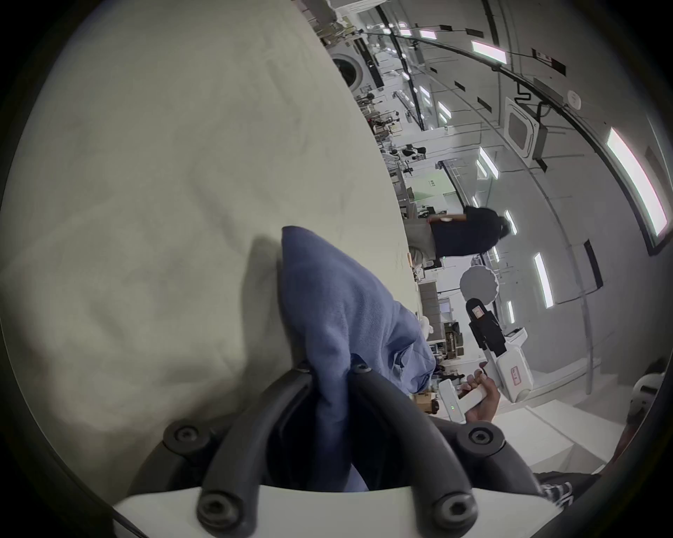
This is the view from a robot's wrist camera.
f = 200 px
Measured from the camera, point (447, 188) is 4.84 meters away.
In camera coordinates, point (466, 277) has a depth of 3.48 meters.
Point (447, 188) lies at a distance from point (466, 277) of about 2.89 meters.
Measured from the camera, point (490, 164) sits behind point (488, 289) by 0.78 meters.
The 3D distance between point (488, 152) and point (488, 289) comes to 6.60 meters.
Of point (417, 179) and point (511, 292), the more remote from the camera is point (511, 292).
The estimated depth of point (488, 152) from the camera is 5.65 meters.
